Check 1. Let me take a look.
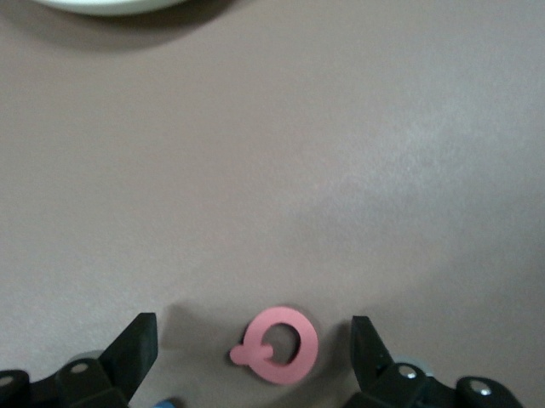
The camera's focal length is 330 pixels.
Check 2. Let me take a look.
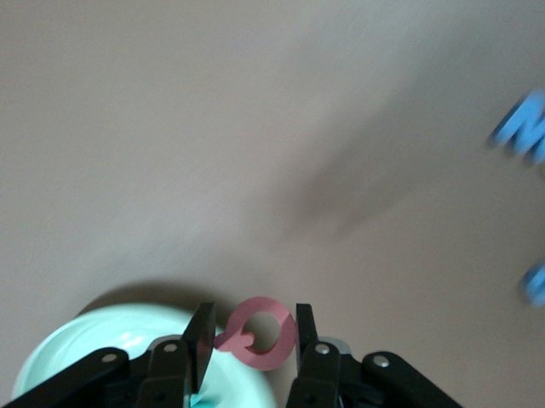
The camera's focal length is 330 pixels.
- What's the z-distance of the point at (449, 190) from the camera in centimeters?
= 23.4
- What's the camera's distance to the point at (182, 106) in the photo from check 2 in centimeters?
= 23.1
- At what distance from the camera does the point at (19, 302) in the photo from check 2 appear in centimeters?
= 26.4
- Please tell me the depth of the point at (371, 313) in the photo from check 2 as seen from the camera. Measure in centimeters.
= 25.3
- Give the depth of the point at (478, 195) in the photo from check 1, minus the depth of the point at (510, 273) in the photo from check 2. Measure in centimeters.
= -8.2
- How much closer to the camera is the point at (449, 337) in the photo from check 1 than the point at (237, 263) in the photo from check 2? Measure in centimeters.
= 10.1
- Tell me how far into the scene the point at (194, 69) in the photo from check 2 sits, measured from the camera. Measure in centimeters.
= 22.6
